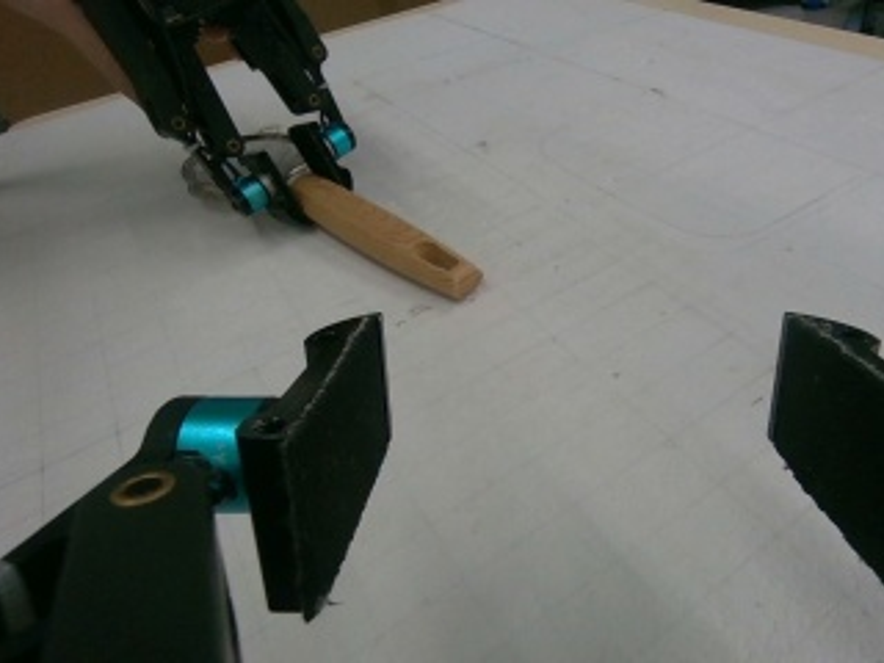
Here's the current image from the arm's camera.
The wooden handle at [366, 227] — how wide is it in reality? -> 0.8 inches.
